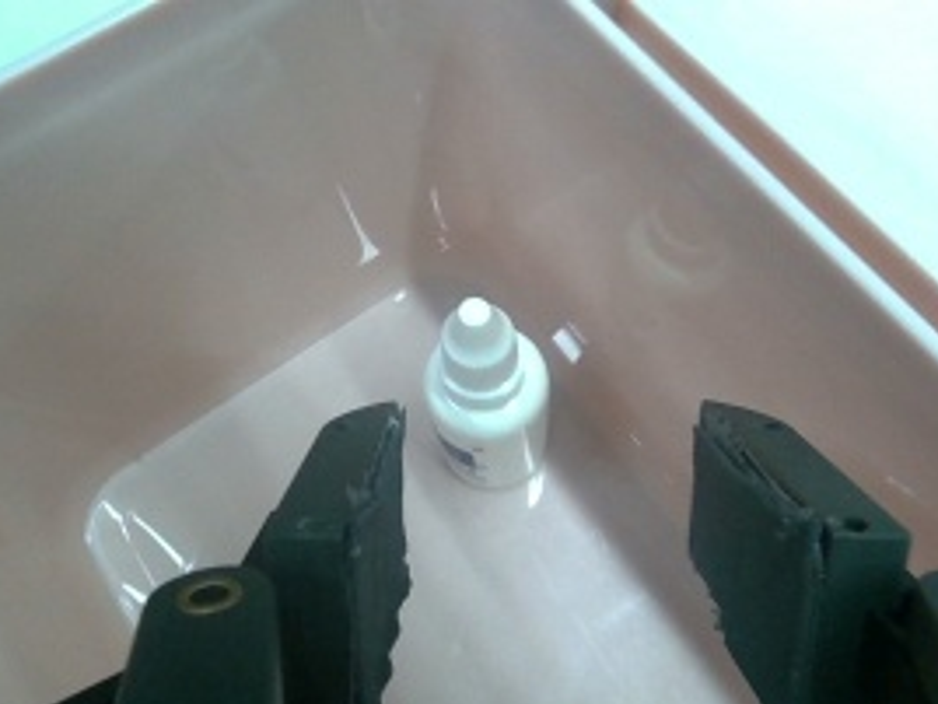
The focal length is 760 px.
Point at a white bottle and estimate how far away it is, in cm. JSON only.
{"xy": [484, 373], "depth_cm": 16.3}
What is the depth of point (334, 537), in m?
0.071
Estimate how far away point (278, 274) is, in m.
0.204
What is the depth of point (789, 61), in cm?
27.8
